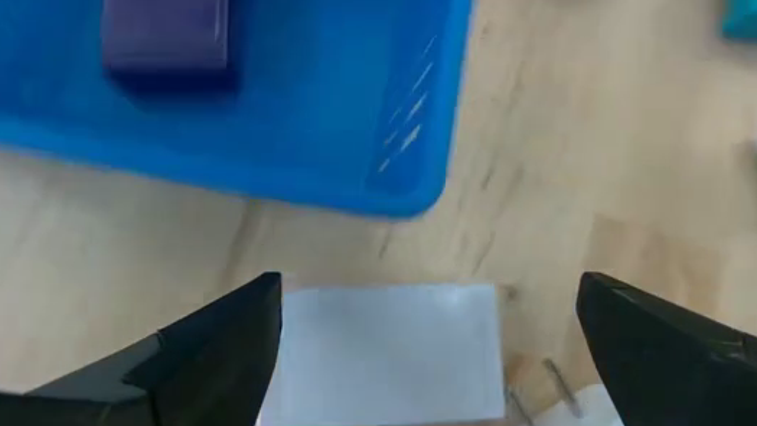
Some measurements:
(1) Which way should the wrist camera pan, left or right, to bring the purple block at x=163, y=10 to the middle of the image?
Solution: Left.
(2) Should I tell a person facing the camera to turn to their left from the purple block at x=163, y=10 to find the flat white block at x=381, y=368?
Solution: Yes.
